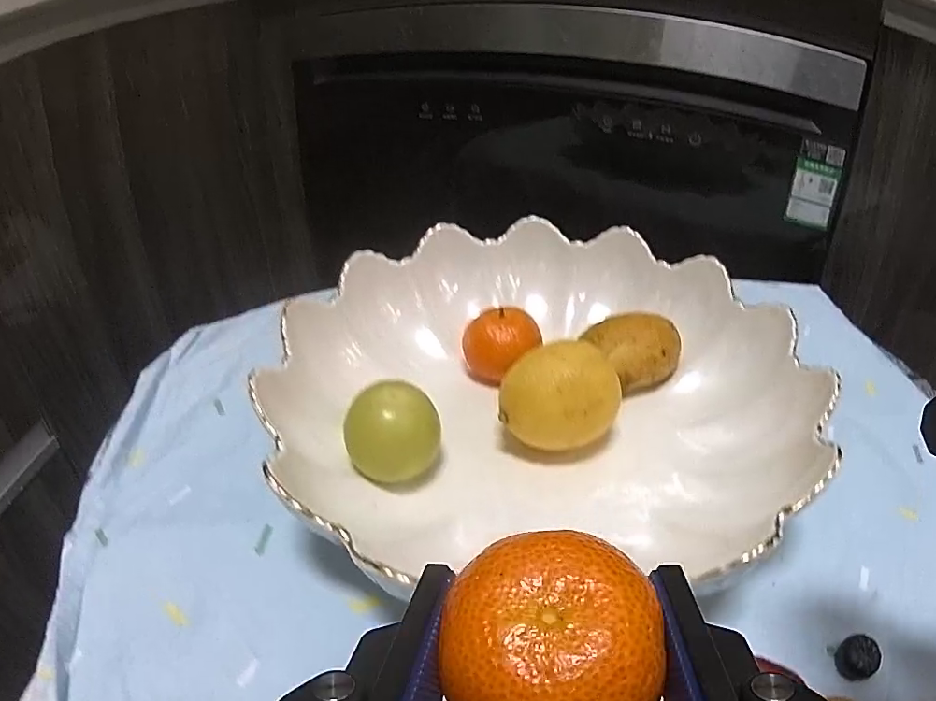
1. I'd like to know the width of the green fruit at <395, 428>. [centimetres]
4.6 centimeters.
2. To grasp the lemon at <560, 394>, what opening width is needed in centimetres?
6.0 centimeters.
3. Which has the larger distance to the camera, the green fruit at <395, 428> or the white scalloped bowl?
The white scalloped bowl.
